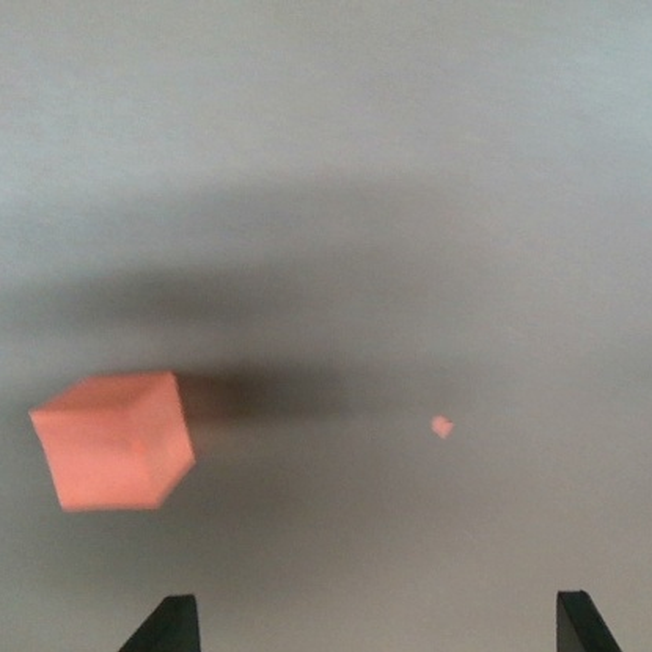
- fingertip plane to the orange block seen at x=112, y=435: 0.176 meters.
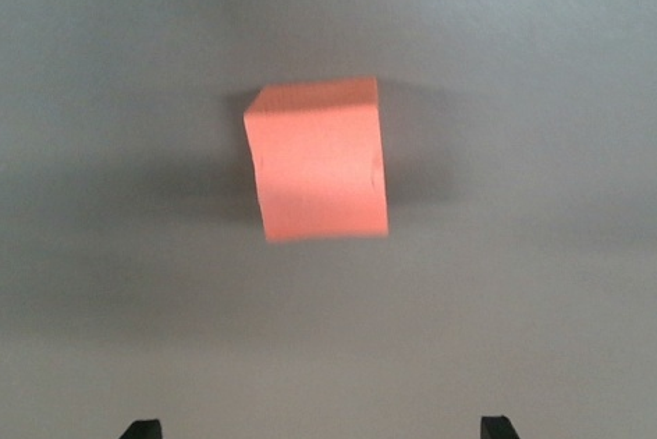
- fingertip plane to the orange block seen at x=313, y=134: 0.092 meters.
